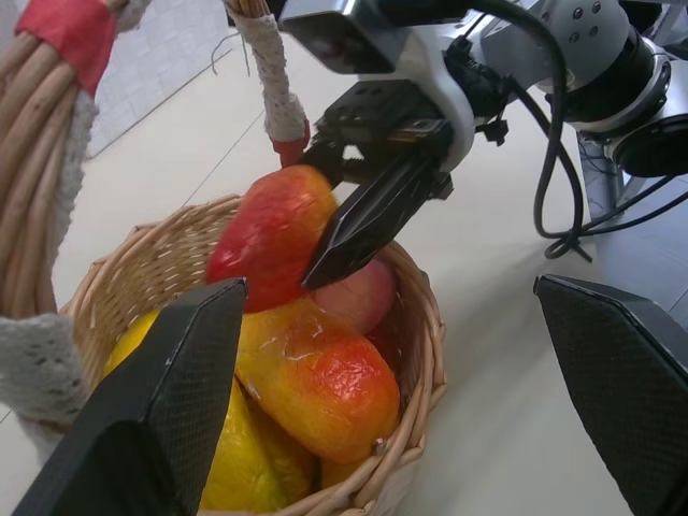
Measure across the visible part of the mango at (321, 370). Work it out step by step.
Actual span ≈ 5.3 cm
Endpoints: (276, 420), (356, 333)
Span in the image = √((356 − 276)² + (420 − 333)²) = 118 px
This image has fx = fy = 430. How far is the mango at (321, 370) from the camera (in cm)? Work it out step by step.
Distance = focal length × actual span ÷ span in the image = 430 × 5.3 ÷ 118 = 19.3 cm
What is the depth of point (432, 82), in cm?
17.1
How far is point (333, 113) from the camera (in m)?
0.20
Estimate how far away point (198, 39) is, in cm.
57.7
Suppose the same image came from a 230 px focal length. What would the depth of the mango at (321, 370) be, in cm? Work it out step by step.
Distance = focal length × actual span ÷ span in the image = 230 × 5.3 ÷ 118 = 10.3 cm
